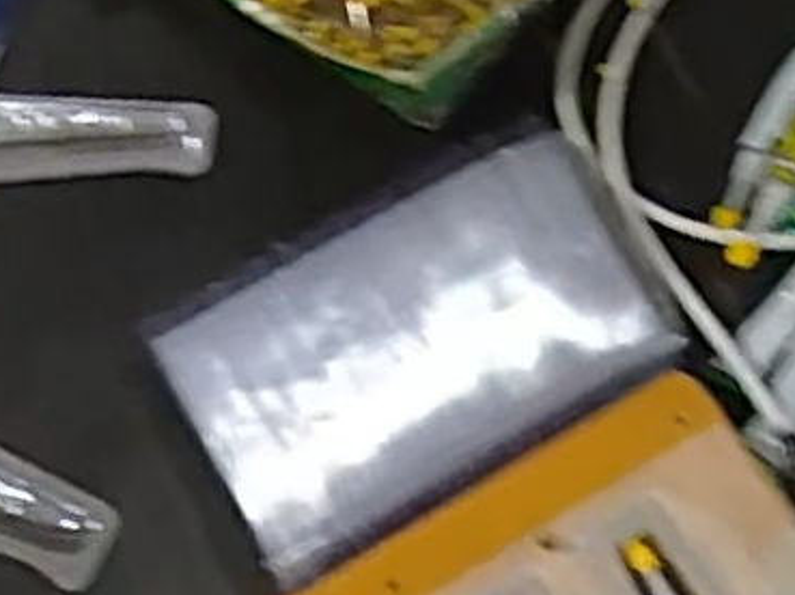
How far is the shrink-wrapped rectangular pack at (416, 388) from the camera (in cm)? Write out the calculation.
Edges: (209, 458), (618, 234)
Actual size ≈ 15.0 cm
Size in the image = √((618 − 209)² + (458 − 234)²) = 466 px
Focal length ≈ 1340 px
Depth = focal length × actual size / size in the image = 1340 × 15.0 / 466 = 43.1 cm
